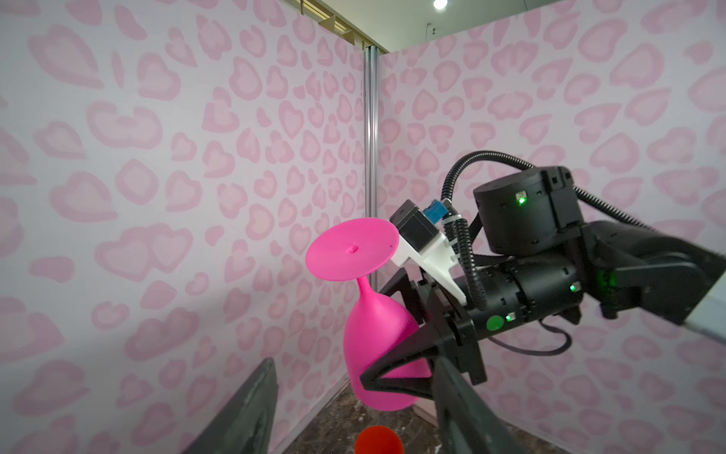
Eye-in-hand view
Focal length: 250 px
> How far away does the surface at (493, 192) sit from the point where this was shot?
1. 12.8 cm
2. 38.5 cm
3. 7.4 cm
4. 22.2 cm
4.
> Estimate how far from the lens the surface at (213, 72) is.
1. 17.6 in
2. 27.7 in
1.
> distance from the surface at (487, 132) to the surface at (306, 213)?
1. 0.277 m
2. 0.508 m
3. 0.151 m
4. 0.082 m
2.
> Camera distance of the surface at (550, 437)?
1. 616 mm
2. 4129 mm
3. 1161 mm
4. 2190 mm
1.
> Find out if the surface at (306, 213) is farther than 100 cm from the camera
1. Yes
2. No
2.
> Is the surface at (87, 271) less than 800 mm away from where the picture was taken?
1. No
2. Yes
2.
